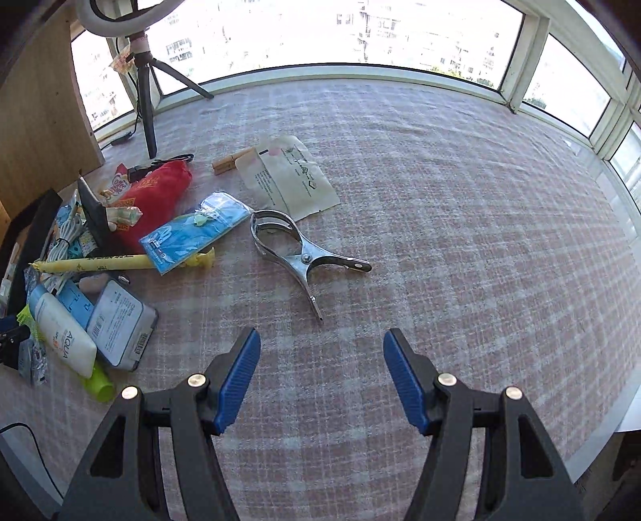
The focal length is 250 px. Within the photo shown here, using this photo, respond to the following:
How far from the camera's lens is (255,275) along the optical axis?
0.206 meters

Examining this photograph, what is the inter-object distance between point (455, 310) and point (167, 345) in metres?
0.253

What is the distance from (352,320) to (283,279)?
0.217 ft

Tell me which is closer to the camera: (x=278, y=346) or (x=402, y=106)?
(x=278, y=346)

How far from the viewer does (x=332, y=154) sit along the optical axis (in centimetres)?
27.6

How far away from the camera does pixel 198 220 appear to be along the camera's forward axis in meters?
0.211

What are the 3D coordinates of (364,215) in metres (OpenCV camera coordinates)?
(0.042, -0.050, 0.234)

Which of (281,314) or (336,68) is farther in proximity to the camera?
(336,68)

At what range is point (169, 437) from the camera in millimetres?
140

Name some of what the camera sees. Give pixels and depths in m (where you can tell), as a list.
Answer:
- black tripod (146, 92): 0.235 m
- pink-and-white checked cloth (440, 209): 0.240 m
- white-framed windows (320, 36)

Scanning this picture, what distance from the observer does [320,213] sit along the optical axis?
0.234 m

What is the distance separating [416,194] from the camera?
24.7cm

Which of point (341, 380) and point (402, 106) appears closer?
point (341, 380)

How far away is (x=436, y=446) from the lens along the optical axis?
0.048 metres

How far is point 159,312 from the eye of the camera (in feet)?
0.622

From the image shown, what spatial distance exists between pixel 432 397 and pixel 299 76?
52.8 cm

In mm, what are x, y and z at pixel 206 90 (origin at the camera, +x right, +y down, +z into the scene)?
(-234, -362, 368)

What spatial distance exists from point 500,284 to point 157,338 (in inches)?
13.05
